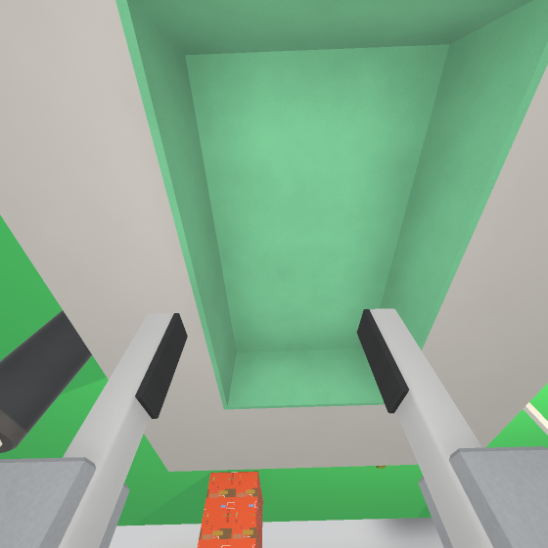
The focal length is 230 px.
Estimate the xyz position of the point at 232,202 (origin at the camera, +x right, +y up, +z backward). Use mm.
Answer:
(-28, 48, -151)

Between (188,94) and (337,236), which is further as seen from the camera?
(337,236)

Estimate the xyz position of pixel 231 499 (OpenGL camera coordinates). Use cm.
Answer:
(-37.9, -200.9, -201.7)

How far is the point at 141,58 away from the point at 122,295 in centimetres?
17.0

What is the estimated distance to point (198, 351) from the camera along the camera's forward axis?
22.9 centimetres

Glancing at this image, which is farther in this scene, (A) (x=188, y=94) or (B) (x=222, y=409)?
(B) (x=222, y=409)

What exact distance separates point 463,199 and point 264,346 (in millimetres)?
186

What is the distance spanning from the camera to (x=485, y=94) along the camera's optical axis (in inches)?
3.73

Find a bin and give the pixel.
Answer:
(327, 167)

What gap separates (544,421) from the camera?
1351mm

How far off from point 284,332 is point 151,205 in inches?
5.88

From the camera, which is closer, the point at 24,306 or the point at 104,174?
the point at 104,174

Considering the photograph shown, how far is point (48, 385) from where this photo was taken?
32.1 cm

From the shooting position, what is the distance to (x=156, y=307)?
19.9cm

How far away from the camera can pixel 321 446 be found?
33.8 centimetres

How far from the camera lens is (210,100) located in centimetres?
12.3

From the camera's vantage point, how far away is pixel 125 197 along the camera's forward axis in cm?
15.1

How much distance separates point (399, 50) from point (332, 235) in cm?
10.0
